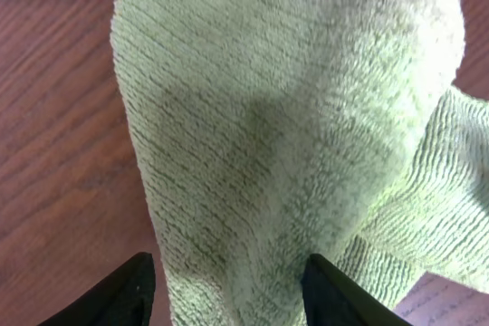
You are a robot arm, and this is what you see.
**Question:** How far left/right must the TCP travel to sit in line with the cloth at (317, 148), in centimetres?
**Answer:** Right 3.3 centimetres

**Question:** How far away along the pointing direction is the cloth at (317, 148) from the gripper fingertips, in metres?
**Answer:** 0.025 metres

